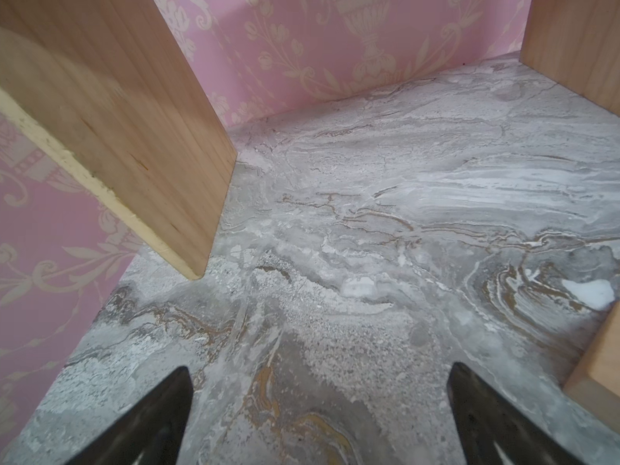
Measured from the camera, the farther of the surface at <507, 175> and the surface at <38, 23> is the surface at <507, 175>.
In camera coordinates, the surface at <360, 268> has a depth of 195 mm.
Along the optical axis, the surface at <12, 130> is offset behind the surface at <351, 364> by 109 mm.
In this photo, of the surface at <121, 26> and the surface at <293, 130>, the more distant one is the surface at <293, 130>.
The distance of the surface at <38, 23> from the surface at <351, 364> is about 253 mm.
